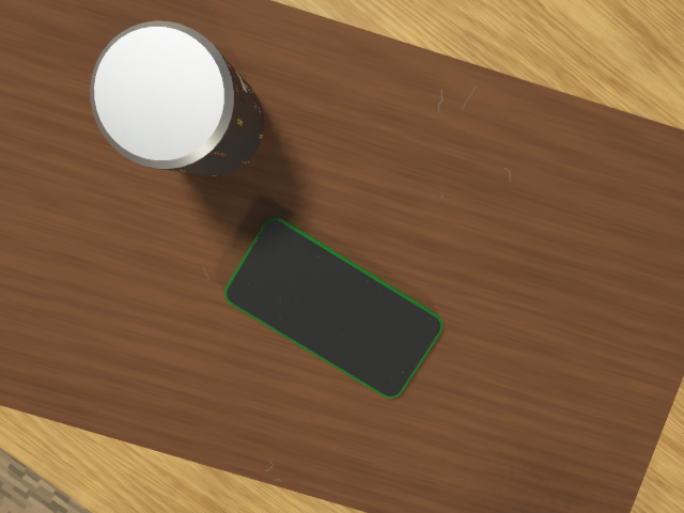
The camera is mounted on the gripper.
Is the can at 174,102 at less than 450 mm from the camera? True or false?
true
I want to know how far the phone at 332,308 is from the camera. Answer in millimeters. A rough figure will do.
approx. 387 mm
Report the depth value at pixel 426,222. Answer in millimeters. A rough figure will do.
approx. 388 mm
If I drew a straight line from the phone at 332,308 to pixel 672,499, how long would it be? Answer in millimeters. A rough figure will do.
approx. 299 mm
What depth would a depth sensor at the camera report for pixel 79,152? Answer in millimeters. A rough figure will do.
approx. 385 mm
